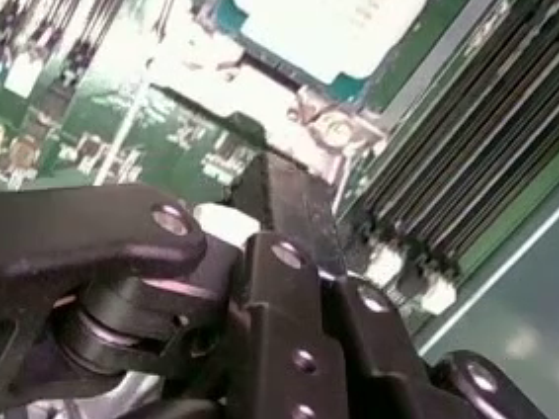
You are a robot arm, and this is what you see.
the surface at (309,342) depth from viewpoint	0.098 m
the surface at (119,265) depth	0.102 m
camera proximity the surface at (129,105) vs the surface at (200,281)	the surface at (200,281)
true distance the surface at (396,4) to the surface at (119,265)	0.128 m
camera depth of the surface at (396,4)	0.204 m
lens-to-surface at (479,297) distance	0.250 m
